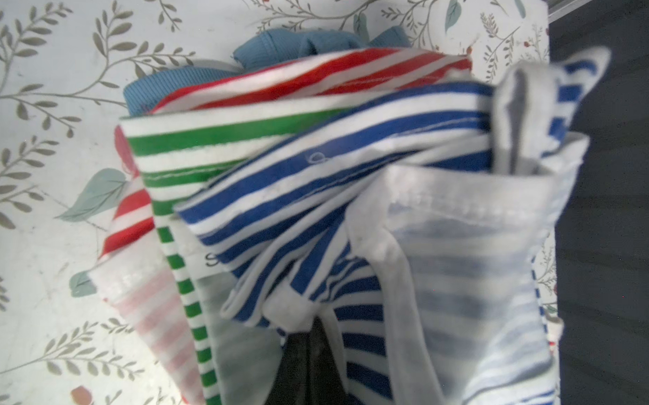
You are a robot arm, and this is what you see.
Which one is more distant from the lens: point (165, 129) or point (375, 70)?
Point (375, 70) is the more distant one.

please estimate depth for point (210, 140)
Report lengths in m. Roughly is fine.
I'd estimate 0.07m.

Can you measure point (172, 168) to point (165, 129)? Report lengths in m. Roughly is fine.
approx 0.01m

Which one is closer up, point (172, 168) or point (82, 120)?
Point (172, 168) is the nearer one.

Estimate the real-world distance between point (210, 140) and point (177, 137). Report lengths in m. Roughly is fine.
About 0.01m apart.

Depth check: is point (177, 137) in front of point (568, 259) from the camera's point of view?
Yes.

